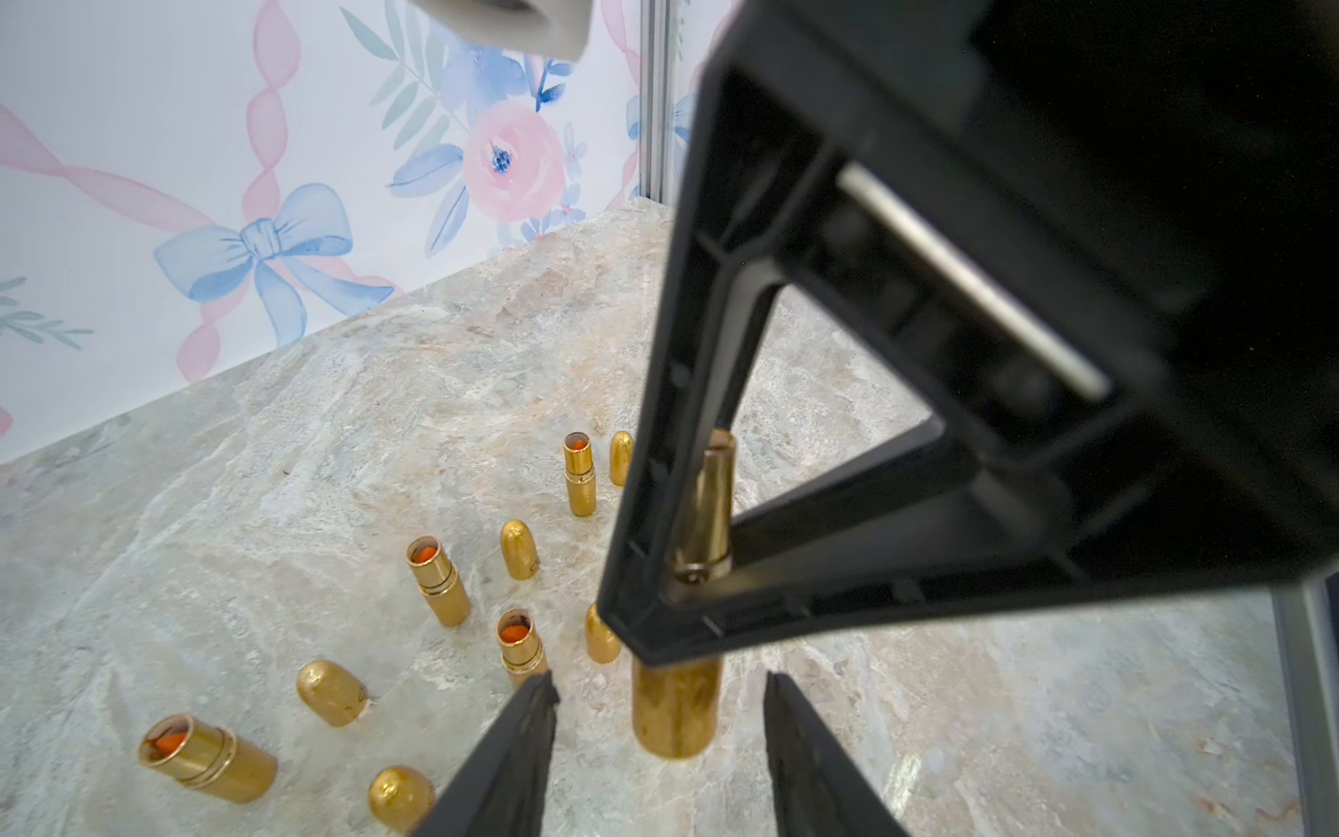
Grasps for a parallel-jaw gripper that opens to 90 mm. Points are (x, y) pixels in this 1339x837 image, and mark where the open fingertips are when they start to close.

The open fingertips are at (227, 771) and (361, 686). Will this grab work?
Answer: No

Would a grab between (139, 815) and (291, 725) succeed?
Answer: Yes

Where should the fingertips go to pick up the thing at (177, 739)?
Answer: [[169, 827], [259, 706]]

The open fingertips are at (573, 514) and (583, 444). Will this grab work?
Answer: Yes

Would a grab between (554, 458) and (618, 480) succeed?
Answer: Yes

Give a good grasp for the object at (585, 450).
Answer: [[550, 481], [610, 472]]

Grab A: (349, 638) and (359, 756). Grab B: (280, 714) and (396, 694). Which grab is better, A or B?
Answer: A

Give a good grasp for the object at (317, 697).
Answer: [[333, 745], [346, 660]]

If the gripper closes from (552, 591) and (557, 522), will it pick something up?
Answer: No

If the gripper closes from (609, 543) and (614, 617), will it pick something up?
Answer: No

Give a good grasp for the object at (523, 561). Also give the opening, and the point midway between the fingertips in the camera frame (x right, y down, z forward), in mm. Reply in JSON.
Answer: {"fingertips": [[488, 538], [560, 575]], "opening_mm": 52, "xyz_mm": [-83, 76, 286]}

